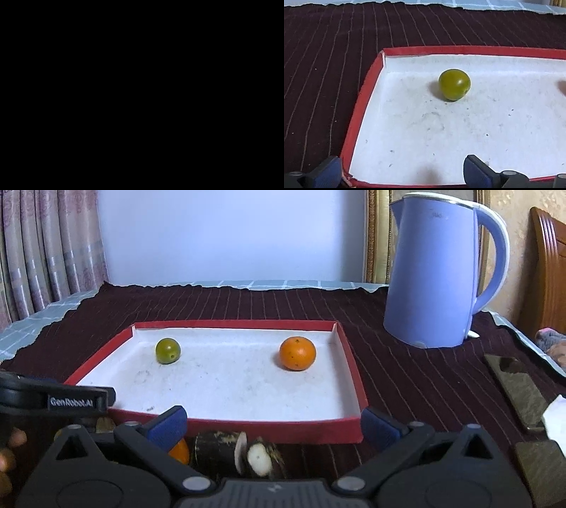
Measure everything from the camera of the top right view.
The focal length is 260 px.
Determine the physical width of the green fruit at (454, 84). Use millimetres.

Approximately 36 mm.

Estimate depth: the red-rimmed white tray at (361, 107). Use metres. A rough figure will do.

Approximately 0.23 m.

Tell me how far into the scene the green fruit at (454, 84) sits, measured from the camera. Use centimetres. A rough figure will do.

Approximately 26 cm.

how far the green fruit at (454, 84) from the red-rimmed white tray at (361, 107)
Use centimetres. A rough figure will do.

Approximately 10 cm.

